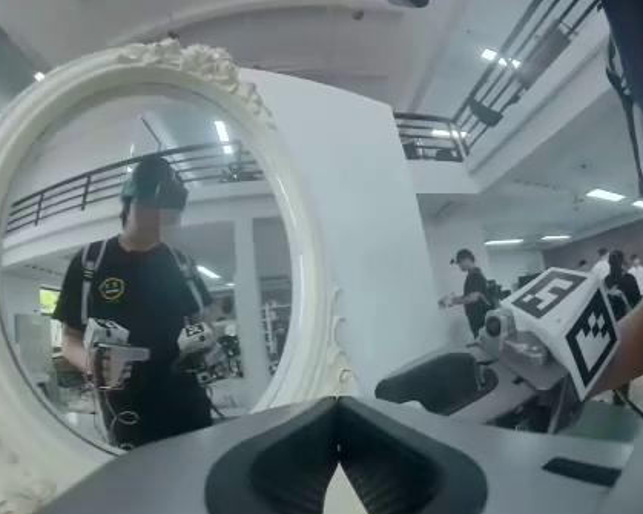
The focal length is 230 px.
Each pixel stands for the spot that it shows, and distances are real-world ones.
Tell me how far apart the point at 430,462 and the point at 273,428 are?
0.168 ft

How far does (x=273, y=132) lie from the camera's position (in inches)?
18.17

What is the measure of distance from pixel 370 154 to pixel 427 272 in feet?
1.780

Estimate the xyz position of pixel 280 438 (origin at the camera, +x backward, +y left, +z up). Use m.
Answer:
(-0.060, 0.014, -0.057)

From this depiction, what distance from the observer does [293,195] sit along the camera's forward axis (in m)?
0.491

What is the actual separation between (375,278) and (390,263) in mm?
91

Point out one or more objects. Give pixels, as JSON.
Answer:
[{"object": "oval white-framed mirror", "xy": [128, 252]}]

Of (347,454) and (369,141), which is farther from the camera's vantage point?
(369,141)

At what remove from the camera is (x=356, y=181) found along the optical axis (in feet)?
2.892

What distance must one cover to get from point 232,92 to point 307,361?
51.8 cm

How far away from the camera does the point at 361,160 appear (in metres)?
0.919

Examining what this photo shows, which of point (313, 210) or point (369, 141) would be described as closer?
point (313, 210)

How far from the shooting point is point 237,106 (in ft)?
1.351

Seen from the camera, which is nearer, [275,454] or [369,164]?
[275,454]

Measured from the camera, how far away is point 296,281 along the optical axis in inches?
18.16

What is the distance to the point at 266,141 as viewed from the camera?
458 mm

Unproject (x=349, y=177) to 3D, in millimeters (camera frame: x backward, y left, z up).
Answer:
(-877, -104, 308)

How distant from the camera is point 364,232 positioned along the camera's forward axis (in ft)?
2.709
